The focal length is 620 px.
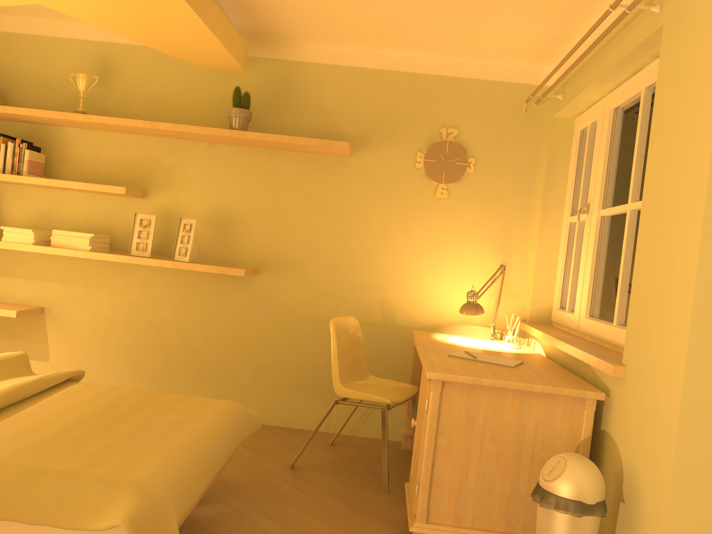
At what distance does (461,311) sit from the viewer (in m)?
3.38

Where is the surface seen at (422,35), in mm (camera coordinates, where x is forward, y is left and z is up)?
(3460, -373, 1301)

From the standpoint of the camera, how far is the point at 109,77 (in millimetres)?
3921

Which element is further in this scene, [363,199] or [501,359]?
[363,199]

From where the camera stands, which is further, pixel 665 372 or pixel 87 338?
pixel 87 338

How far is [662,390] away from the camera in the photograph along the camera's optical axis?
194 centimetres

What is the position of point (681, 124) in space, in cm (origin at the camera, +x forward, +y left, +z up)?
(202, -107, 47)

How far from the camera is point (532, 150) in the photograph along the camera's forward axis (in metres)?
3.80

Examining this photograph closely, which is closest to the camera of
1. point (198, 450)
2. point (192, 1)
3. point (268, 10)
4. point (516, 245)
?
point (198, 450)

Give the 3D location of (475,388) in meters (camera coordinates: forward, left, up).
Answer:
(2.39, -0.46, -0.47)

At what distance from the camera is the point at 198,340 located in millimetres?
3917

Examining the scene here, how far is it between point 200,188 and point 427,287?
1.56 meters

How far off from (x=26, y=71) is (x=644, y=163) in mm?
3681

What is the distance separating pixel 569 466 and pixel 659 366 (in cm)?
44

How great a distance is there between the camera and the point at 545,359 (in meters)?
3.10

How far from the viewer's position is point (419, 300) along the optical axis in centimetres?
385

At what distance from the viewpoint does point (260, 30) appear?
369cm

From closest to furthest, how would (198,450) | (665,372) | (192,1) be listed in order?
(665,372) → (198,450) → (192,1)

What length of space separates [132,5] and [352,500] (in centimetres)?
249

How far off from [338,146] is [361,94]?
1.63 ft

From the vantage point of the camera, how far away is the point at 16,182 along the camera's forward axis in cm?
369

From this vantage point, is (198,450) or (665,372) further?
(198,450)

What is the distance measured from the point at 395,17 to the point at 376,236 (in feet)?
4.18
